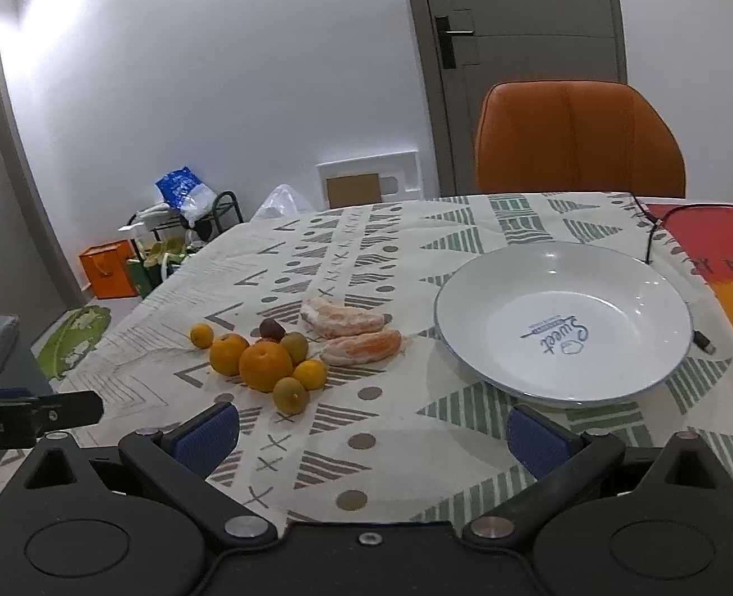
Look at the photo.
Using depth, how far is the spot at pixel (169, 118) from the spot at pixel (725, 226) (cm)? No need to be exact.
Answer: 223
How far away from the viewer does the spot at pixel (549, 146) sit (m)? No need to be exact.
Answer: 0.76
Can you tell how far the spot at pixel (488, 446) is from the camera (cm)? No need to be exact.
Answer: 25
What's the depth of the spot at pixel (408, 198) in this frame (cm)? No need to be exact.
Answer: 182
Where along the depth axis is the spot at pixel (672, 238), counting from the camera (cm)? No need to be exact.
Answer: 38
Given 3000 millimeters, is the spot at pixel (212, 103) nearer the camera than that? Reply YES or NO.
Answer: YES
